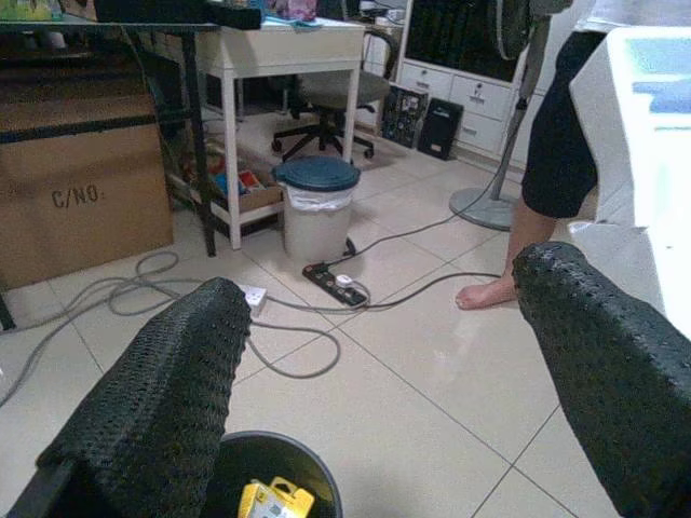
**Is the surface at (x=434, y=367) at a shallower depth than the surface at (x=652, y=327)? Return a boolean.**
false

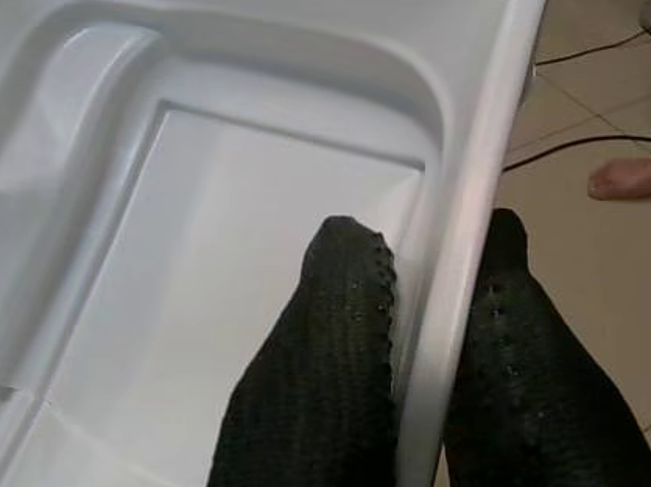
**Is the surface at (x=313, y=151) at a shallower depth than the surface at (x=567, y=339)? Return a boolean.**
false

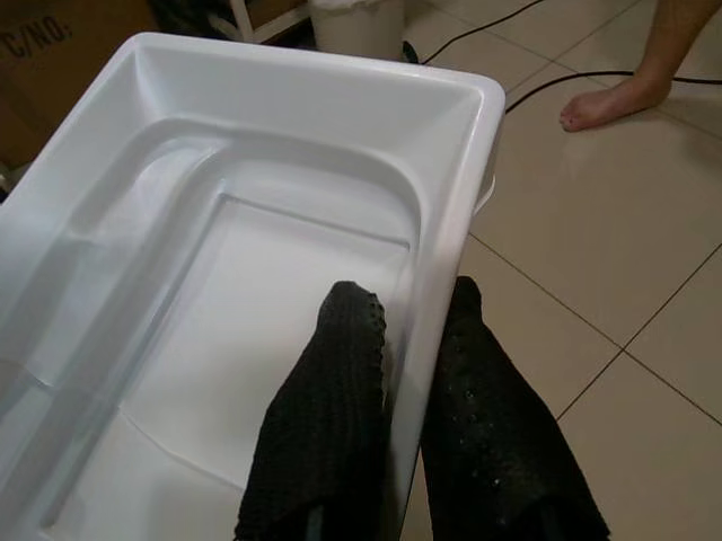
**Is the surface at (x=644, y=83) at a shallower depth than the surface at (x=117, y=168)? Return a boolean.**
false

